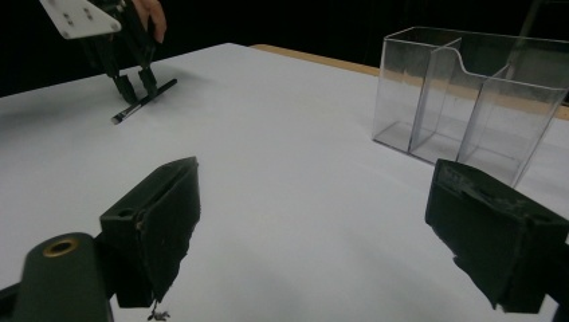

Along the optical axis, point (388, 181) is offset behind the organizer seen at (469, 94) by 34 mm.
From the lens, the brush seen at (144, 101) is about 414 mm away.
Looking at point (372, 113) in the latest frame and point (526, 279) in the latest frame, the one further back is point (372, 113) in the latest frame.
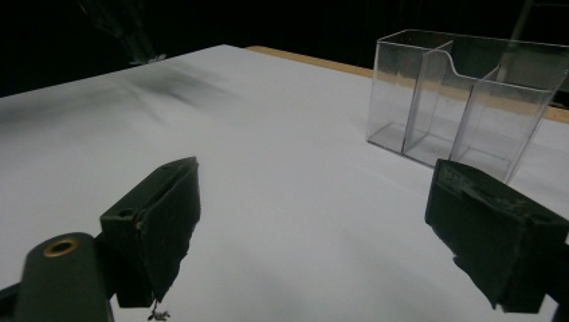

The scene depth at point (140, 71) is 552 mm.
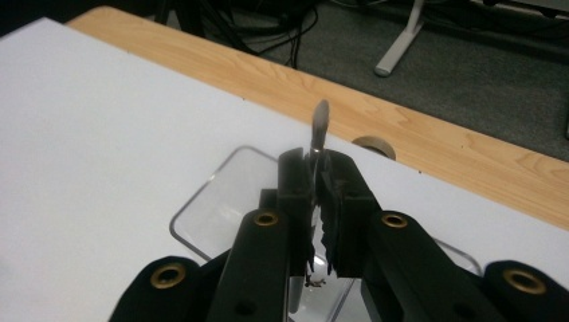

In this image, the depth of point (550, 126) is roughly 1133 mm.
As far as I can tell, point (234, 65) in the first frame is 547 mm from the camera.
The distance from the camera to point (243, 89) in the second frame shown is 449 mm.
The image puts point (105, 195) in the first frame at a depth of 252 mm.
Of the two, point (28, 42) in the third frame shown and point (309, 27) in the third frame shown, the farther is point (309, 27) in the third frame shown.
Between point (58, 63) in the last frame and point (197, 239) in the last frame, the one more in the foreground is point (197, 239) in the last frame.
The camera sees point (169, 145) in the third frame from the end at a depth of 316 mm.
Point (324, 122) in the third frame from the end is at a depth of 343 mm.
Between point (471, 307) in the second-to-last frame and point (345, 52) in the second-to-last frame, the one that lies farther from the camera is point (345, 52) in the second-to-last frame.
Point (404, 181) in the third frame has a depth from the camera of 265 mm.
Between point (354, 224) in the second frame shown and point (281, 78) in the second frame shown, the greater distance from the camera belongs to point (281, 78) in the second frame shown.
